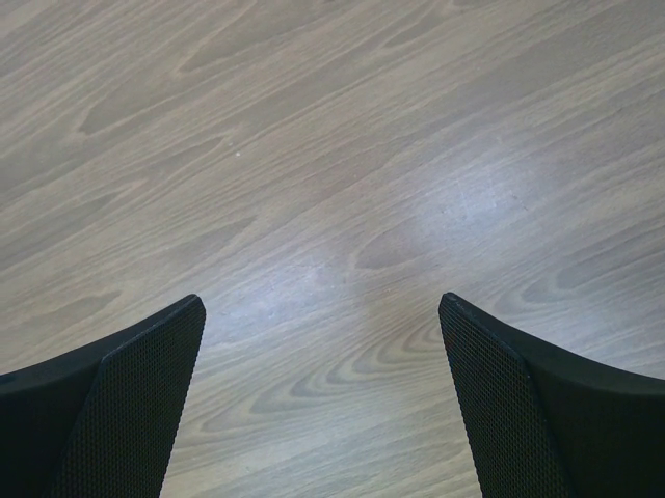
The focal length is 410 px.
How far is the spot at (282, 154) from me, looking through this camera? roughly 318 mm
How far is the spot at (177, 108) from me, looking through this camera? roughly 341 mm
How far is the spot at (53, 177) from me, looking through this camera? roughly 362 mm
